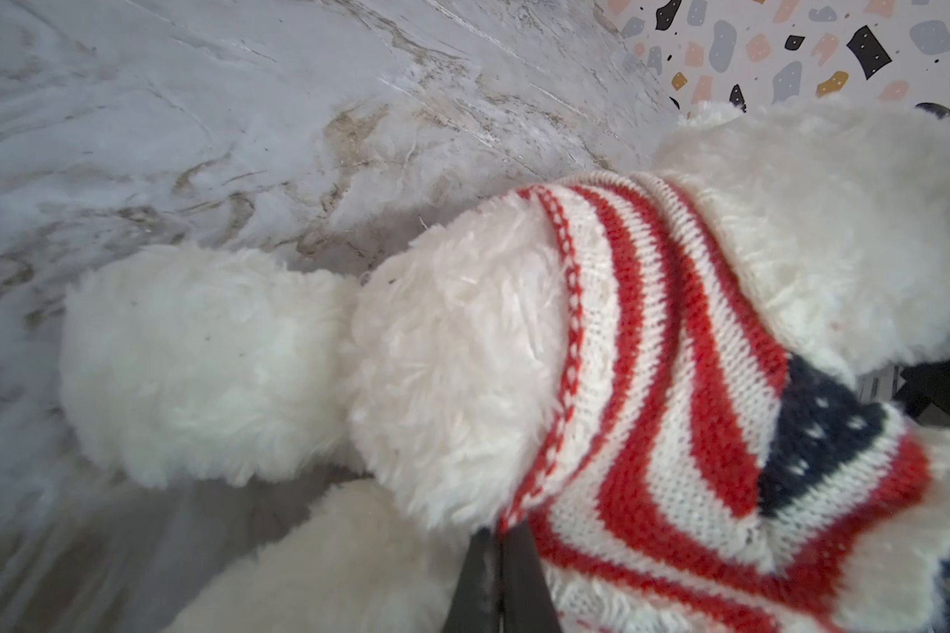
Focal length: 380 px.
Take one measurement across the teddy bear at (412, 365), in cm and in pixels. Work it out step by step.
Actual size ≈ 21.9 cm
Edge pixels: (59, 365), (883, 365)
Size in pixels = 883 - 59 = 824 px
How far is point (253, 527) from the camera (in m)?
0.127
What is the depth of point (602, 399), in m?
0.084
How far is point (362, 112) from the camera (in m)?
0.235
